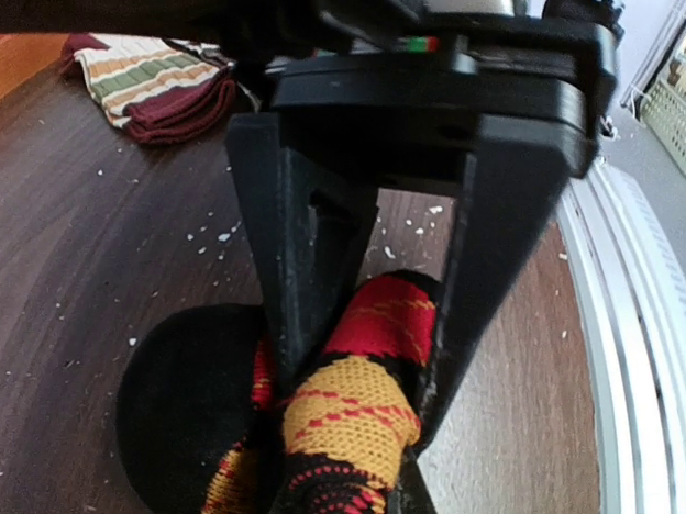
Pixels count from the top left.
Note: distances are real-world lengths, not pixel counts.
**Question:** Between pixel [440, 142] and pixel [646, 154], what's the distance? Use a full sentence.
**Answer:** A string stretched from pixel [440, 142] to pixel [646, 154] would measure 49.3 centimetres.

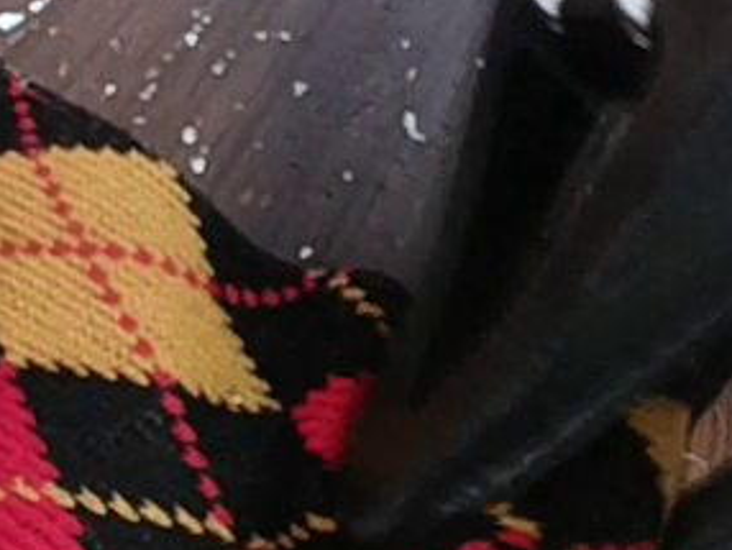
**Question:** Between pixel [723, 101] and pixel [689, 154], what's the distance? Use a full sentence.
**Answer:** A string stretched from pixel [723, 101] to pixel [689, 154] would measure 0.5 centimetres.

